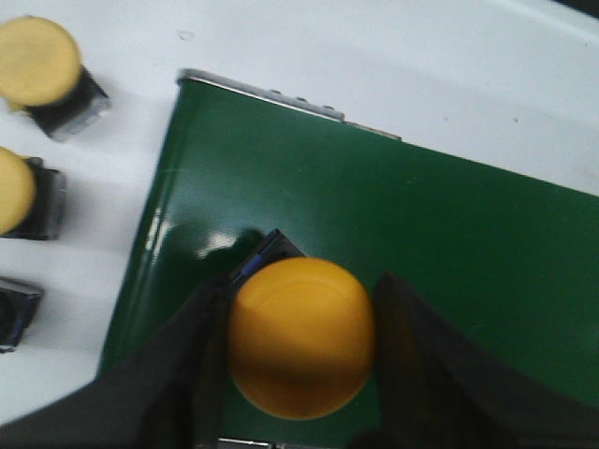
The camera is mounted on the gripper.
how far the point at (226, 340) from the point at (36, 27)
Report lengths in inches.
Approximately 6.2 inches
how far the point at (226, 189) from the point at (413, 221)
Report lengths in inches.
Approximately 3.7 inches
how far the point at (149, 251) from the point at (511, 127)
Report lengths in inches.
Approximately 10.3 inches
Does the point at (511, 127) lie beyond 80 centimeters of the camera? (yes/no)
No
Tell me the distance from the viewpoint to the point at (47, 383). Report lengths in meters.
Approximately 0.245 meters
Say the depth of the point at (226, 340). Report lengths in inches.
Approximately 4.6 inches
